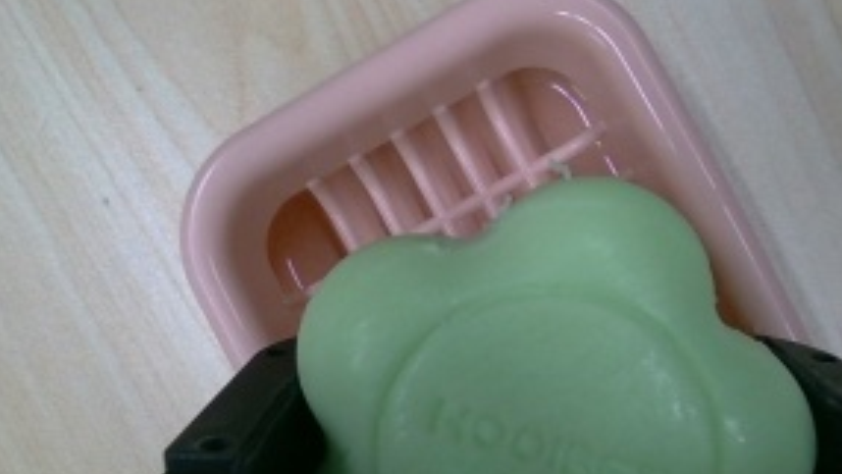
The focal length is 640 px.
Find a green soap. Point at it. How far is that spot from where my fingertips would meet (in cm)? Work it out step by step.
Where the fingertips would meet: pixel (526, 363), depth ≈ 11.2 cm
Green soap: pixel (569, 434), depth ≈ 6.2 cm
Ahead = object depth − fingertip depth = 6.2 − 11.2 = -5.0 cm
Right of the fingertips ≈ 0.0 cm
Down from the fingertips ≈ 0.4 cm
Total distance = √(ahead² + right² + down²) = √((-5.0)² + 0.0² + 0.4²) = 5.0 cm
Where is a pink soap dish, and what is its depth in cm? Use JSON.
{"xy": [516, 98], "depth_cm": 11.2}
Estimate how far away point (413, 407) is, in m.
0.064
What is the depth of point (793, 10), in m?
0.129
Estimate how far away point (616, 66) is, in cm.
10.1
